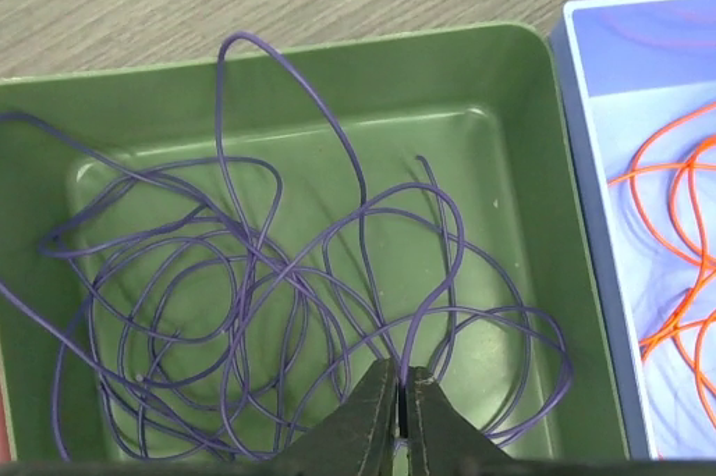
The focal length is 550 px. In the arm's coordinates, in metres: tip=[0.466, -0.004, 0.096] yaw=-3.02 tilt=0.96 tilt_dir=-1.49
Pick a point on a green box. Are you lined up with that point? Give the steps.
Green box: at (464, 99)
Where the gripper would land if it went straight down: (391, 375)
Offset right in the image ~ 0.028 m
Offset up in the image ~ 0.112 m
Image right, in the arm's axes = (cos(yaw), sin(yaw)) = (cos(-3.02), sin(-3.02)) = (-0.993, -0.121)
Image up, in the arm's axes = (-sin(yaw), cos(yaw)) = (0.121, -0.993)
Move = offset right * image right + offset up * image up = 0.028 * (-0.993, -0.121) + 0.112 * (0.121, -0.993) = (-0.014, -0.115) m
Goal = tip + move = (0.466, -0.004) + (-0.014, -0.115) = (0.452, -0.119) m
Distance to move = sqrt((-0.014)**2 + (-0.115)**2) = 0.116 m
Lined up (within 0.02 m)? 0.116 >= 0.02, so no
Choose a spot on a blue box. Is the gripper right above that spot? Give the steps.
Blue box: at (647, 59)
Where the gripper would land if it went straight down: (391, 375)
Offset right in the image ~ 0.094 m
Offset up in the image ~ 0.120 m
Image right, in the arm's axes = (cos(yaw), sin(yaw)) = (cos(-3.02), sin(-3.02)) = (-0.993, -0.121)
Image up, in the arm's axes = (-sin(yaw), cos(yaw)) = (0.121, -0.993)
Move = offset right * image right + offset up * image up = 0.094 * (-0.993, -0.121) + 0.120 * (0.121, -0.993) = (-0.079, -0.131) m
Goal = tip + move = (0.466, -0.004) + (-0.079, -0.131) = (0.387, -0.135) m
Distance to move = sqrt((-0.079)**2 + (-0.131)**2) = 0.153 m
Lined up (within 0.02 m)? 0.153 >= 0.02, so no
